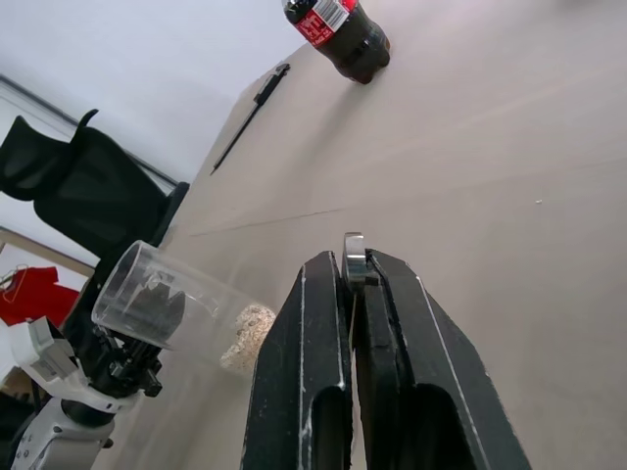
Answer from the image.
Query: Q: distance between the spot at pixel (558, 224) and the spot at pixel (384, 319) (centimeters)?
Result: About 15.2 cm.
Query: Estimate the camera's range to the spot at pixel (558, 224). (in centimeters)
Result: Around 17.8 cm.
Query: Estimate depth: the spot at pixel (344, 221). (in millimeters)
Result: The camera is 312 mm from the spot at pixel (344, 221).
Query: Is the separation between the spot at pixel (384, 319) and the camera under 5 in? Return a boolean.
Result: true
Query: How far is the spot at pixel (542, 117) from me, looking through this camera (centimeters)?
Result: Around 21.6 cm.
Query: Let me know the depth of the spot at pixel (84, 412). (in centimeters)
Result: The camera is 32.3 cm from the spot at pixel (84, 412).
